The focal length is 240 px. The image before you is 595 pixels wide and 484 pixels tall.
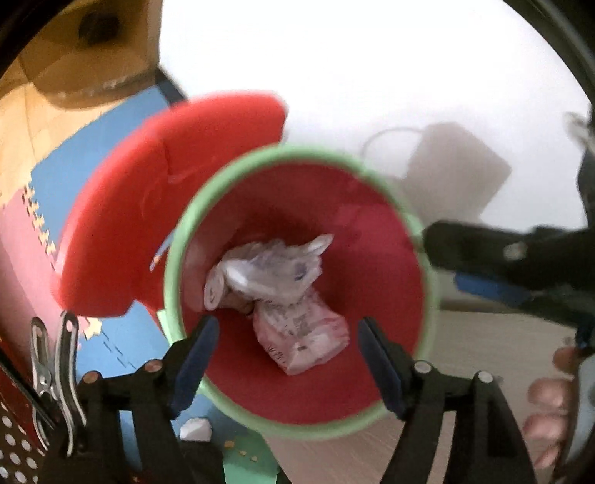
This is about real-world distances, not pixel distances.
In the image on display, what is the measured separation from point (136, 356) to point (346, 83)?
0.762 metres

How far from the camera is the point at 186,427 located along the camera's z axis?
1.615ft

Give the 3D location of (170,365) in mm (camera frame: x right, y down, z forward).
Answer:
(-51, 49, 75)

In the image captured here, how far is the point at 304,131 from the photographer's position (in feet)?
1.241

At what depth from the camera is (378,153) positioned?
0.312 m

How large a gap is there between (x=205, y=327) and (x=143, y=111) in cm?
75.0

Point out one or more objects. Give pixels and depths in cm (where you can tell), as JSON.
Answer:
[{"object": "blue foam mat", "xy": [104, 148], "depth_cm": 47.1}, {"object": "small white scrap", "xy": [196, 429], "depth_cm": 48.9}, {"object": "white wall", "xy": [373, 63], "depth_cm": 21.6}, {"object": "pinkish printed wrapper", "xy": [300, 333]}, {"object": "crumpled white plastic bag", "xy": [273, 271]}]

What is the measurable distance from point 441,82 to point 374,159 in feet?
0.531

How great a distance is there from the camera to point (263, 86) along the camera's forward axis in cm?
35.6

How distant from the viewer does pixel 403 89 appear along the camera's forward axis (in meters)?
0.218

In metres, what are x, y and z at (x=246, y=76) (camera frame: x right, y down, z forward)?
(-0.091, -0.315, 0.357)

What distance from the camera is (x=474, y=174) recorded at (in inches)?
8.65

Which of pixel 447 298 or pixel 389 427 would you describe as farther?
pixel 447 298

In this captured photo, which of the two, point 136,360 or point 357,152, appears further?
point 136,360

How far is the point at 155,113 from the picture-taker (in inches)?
21.45

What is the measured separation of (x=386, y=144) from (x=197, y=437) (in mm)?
851

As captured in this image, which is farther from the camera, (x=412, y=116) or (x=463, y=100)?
(x=412, y=116)

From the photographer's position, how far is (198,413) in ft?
1.737
